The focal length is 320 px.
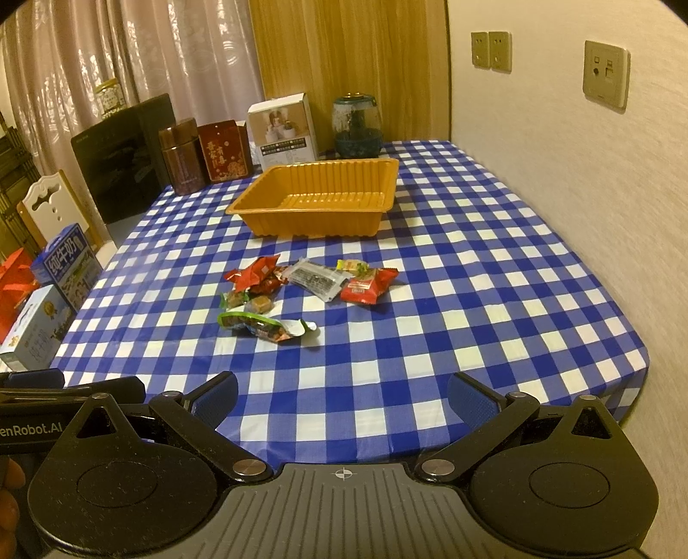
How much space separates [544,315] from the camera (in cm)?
34.0

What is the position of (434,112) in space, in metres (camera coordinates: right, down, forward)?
(0.259, -0.527, 0.785)

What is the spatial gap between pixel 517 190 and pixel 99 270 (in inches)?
51.24

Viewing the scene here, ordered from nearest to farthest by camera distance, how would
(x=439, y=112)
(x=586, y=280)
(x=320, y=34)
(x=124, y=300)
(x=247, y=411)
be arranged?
1. (x=247, y=411)
2. (x=586, y=280)
3. (x=124, y=300)
4. (x=320, y=34)
5. (x=439, y=112)

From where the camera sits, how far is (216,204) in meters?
0.68

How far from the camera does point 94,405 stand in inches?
2.55

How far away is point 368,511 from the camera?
4.4 centimetres

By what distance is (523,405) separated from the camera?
7.7cm

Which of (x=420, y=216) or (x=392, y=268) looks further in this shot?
(x=420, y=216)

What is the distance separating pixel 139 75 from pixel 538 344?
198.8 cm

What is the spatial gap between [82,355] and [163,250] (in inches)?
10.51

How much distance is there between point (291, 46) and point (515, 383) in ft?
2.82

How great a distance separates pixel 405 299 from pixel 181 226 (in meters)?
0.51

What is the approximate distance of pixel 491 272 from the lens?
16.06 inches

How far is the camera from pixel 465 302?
37.4cm

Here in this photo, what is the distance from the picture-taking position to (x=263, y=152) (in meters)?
0.70

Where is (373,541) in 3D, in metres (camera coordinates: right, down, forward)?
(0.005, 0.036, 0.038)

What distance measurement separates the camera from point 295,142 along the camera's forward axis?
2.261 feet

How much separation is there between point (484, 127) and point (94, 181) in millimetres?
1247

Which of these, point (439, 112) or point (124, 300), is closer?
point (124, 300)

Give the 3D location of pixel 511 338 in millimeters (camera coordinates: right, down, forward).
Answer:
(189, 46, 326)

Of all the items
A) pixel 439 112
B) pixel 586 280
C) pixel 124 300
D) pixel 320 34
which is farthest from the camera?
pixel 439 112
